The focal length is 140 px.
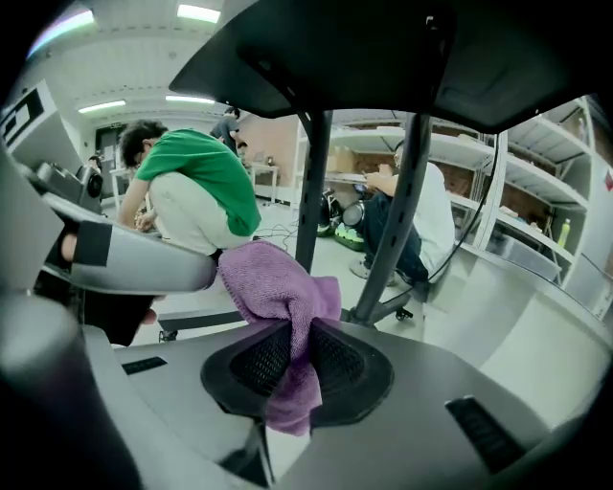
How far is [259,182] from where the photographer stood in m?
3.304

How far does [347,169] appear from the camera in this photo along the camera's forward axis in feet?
4.299

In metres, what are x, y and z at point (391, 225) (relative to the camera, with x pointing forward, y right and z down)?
(0.261, 0.174, -0.042)

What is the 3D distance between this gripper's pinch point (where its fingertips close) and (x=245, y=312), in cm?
3.9

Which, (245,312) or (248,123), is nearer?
(245,312)

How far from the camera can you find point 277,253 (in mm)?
116

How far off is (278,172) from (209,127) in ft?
10.515

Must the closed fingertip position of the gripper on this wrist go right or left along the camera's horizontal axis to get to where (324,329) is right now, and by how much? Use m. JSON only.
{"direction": "right", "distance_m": 0.020}

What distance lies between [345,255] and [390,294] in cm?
43.9

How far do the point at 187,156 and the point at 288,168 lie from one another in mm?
2539

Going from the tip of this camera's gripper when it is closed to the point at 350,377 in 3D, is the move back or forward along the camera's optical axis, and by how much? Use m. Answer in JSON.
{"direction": "back", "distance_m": 0.049}

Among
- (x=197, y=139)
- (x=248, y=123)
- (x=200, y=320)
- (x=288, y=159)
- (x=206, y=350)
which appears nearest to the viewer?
(x=206, y=350)

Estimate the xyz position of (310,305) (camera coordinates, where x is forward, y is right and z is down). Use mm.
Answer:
(99, 5, 43)

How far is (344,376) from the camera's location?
0.062m

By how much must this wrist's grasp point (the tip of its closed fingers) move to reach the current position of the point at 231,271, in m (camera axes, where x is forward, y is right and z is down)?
(0.001, -0.050, -0.033)

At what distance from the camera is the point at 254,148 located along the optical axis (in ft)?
10.474

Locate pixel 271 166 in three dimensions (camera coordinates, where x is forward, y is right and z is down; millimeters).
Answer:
(2816, -673, -1707)

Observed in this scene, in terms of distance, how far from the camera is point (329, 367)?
0.252ft

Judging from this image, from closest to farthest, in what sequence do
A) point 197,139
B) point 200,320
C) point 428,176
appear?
point 200,320 < point 197,139 < point 428,176

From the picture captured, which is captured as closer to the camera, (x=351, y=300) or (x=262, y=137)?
(x=351, y=300)

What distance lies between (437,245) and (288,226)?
1.283 m

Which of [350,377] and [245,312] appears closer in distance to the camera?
[350,377]

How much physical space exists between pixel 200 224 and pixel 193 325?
0.409 metres

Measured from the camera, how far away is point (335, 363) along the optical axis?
71mm

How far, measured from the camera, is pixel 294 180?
1.763m

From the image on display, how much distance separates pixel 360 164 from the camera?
1.702 meters

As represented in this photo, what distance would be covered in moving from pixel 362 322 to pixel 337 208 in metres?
1.152
